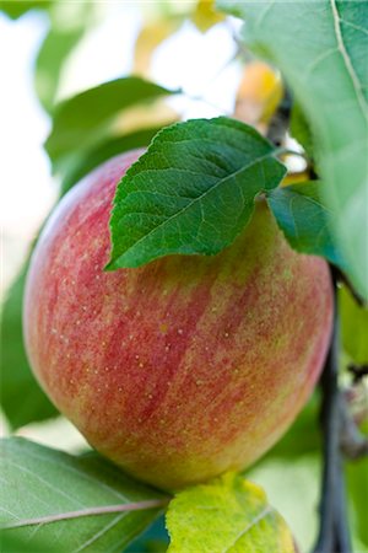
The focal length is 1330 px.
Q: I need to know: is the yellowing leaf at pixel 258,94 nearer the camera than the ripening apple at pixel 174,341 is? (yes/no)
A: no
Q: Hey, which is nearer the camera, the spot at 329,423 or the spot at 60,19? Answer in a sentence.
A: The spot at 329,423 is nearer.
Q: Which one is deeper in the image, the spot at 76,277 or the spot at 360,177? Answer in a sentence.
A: The spot at 76,277, it's more distant.
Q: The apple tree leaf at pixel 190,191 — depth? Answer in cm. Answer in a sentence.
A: It's 30.9 centimetres away.
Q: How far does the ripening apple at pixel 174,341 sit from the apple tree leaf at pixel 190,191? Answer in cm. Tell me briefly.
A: 3.6 centimetres
